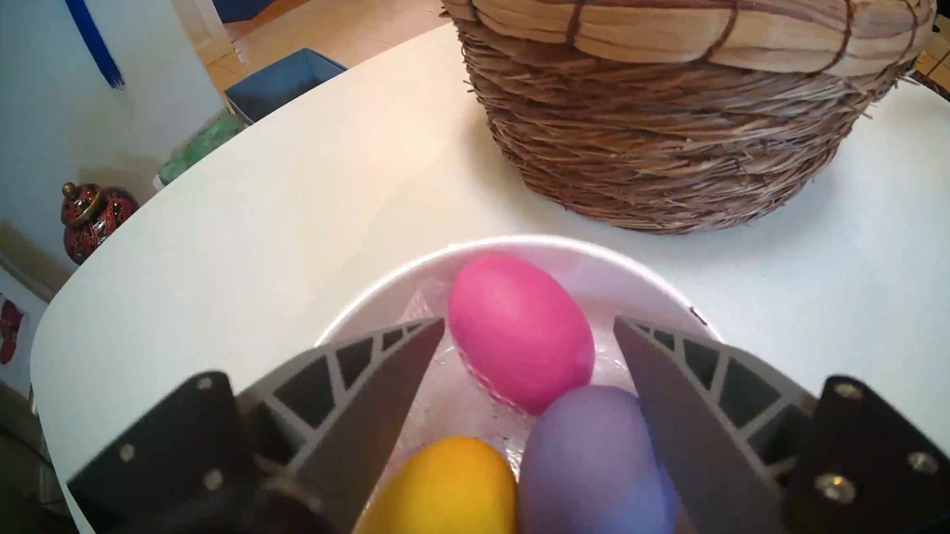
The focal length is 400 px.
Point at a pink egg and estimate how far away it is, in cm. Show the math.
Pixel: (521, 330)
Edges: (468, 369), (560, 284)
Size in the image = sqrt((560 - 468)^2 + (369 - 284)^2) = 125 px
Real size ≈ 3.8 cm
Depth = focal length * real size / size in the image = 400 * 3.8 / 125 = 12.2 cm
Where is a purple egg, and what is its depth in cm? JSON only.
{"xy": [595, 489], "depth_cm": 8.6}
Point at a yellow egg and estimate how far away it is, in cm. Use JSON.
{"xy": [434, 531], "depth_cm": 8.6}
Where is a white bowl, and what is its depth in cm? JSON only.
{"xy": [572, 253], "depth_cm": 13.7}
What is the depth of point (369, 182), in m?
0.236
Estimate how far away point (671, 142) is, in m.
0.146
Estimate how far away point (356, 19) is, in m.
2.244
